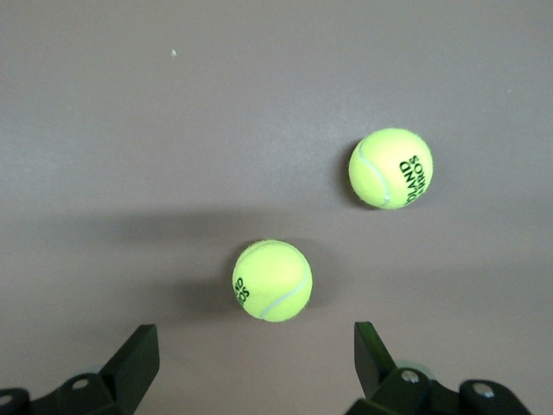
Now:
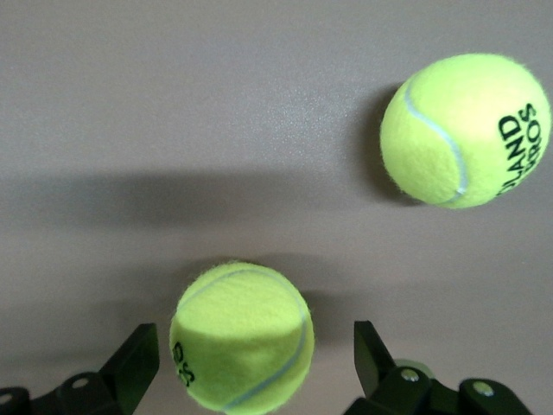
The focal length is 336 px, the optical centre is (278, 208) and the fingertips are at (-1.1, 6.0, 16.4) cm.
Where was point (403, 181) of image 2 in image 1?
[360, 194]
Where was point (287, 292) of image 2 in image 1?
[297, 254]
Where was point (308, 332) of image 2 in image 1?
[308, 274]
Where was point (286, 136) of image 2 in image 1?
[297, 169]
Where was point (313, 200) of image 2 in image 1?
[313, 206]
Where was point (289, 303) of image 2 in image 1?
[298, 258]
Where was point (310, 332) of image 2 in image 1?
[309, 275]
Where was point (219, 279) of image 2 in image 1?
[260, 246]
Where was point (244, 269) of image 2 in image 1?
[273, 241]
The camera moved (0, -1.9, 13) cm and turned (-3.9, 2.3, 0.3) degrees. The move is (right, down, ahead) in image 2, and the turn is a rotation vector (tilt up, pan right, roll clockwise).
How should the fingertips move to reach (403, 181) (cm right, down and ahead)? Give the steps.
Same point in image 1: (360, 194)
Lens distortion: small
Corrected for the turn = (360, 194) rotated by (3.9, -2.3, -0.3) degrees = (346, 171)
Parallax in x = 346 - 403 = -57 px
Pixels from centre = 346 - 278 = 68 px
Depth = (focal length * move right - pixels from centre * move ahead) / parallax = (336 * 0 - 68 * 13) / (-57) = (0 - 884) / (-57) = -884 / (-57) = 15.5 cm
Right of the camera = (x - centre x) * depth / focal length = (403 - 278) * 15.5 / 336 = 5.8 cm
Down from the camera = (y - centre y) * depth / focal length = (181 - 208) * 15.5 / 336 = -1.2 cm
Offset = (right, down, depth) - fingertips = (5.8, -1.2, 15.5) - (-1.1, 6.0, 16.4) = (6.9, -7.2, -0.9) cm
Between the fingers? no
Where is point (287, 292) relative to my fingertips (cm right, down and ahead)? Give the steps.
Same point in image 1: (297, 254)
Lens distortion: small
Corrected for the turn = (297, 254) rotated by (3.9, -2.3, -0.3) degrees = (284, 231)
Parallax in y = 231 - 292 = -61 px
Pixels from centre = 231 - 208 = 23 px
Depth = (focal length * move down - pixels from centre * move ahead) / parallax = (336 * (-1.9) - 23 * 13) / (-61) = (-638.4 - 299) / (-61) = -937.4 / (-61) = 15.4 cm
Right of the camera = (x - centre x) * depth / focal length = (287 - 278) * 15.4 / 336 = 0.4 cm
Down from the camera = (y - centre y) * depth / focal length = (292 - 208) * 15.4 / 336 = 3.9 cm
Offset = (right, down, depth) - fingertips = (0.4, 3.9, 15.4) - (-1.1, 6.0, 16.4) = (1.5, -2.1, -1.0) cm
Between the fingers? no
